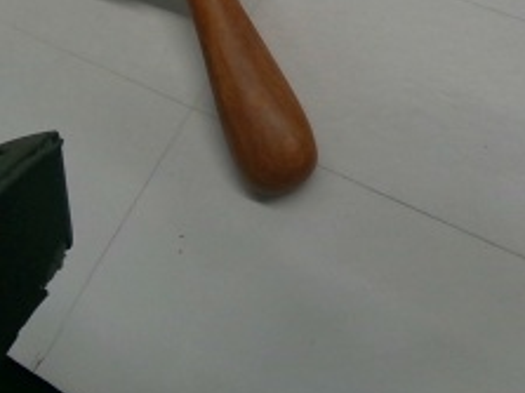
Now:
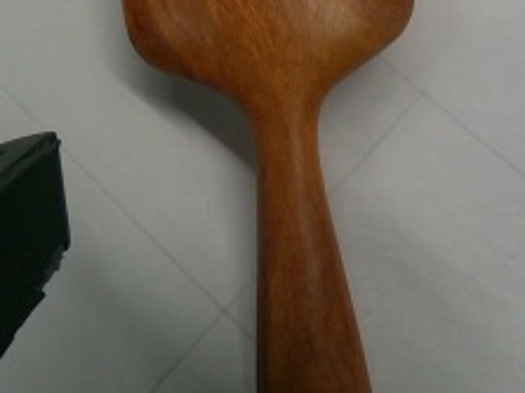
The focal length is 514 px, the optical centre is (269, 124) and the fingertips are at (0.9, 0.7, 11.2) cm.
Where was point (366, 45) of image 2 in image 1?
out of view
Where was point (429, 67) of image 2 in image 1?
out of view
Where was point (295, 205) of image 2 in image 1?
out of view
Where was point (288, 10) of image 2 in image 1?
out of view
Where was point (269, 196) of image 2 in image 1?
[195, 1]
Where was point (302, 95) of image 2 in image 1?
out of view
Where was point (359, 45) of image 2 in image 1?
out of view
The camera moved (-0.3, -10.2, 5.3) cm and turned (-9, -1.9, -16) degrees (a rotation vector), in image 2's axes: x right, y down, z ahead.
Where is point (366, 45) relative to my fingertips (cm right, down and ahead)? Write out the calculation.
Same point in image 1: out of view, so can't triangulate
Depth ≈ 13.8 cm
Right of the camera = (x − centre x) × depth / focal length = (366 − 269) × 13.8 / 514 = 2.6 cm
Down from the camera = (y − centre y) × depth / focal length = (45 − 124) × 13.8 / 514 = -2.1 cm
Offset = (right, down, depth) − fingertips = (2.6, -2.1, 13.8) − (0.9, 0.7, 11.2) = (1.7, -2.8, 2.6) cm
Between the fingers? no
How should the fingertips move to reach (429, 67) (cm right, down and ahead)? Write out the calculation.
Same point in image 1: out of view, so can't triangulate
Depth ≈ 16.9 cm
Right of the camera = (x − centre x) × depth / focal length = (429 − 269) × 16.9 / 514 = 5.3 cm
Down from the camera = (y − centre y) × depth / focal length = (67 − 124) × 16.9 / 514 = -1.9 cm
Offset = (right, down, depth) − fingertips = (5.3, -1.9, 16.9) − (0.9, 0.7, 11.2) = (4.4, -2.6, 5.7) cm
Between the fingers? no
